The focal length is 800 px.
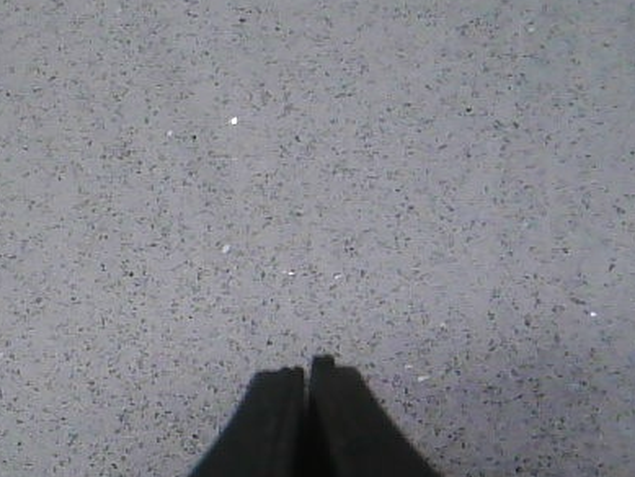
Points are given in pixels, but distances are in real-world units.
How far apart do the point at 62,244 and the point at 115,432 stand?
0.340 ft

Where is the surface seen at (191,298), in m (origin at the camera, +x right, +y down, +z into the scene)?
(-0.061, 0.029, 0.386)

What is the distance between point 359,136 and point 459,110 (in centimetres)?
5.2

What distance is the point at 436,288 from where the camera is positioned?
14.61 inches

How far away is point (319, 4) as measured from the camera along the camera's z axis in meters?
0.452

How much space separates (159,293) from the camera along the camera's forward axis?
0.390 m

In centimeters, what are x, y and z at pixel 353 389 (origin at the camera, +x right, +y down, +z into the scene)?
(0.5, 2.1, 11.3)

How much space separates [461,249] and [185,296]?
13.4 cm

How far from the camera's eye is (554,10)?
426 mm

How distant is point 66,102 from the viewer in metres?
0.448

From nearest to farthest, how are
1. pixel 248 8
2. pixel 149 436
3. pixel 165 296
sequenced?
pixel 149 436, pixel 165 296, pixel 248 8

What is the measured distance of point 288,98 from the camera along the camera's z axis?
1.403 feet

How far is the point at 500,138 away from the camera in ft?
1.309

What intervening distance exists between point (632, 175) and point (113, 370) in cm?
26.0

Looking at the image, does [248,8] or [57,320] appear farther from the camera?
[248,8]

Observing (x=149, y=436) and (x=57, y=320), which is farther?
(x=57, y=320)

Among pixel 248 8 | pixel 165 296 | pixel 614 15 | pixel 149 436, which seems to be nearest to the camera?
pixel 149 436

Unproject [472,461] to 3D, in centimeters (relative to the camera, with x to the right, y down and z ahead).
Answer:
(6.5, 9.3, 33.7)

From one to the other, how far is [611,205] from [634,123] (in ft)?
0.151

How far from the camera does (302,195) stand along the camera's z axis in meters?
0.402

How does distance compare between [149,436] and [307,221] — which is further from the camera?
[307,221]

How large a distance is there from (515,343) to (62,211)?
0.777ft

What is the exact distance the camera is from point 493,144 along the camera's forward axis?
39.8 centimetres
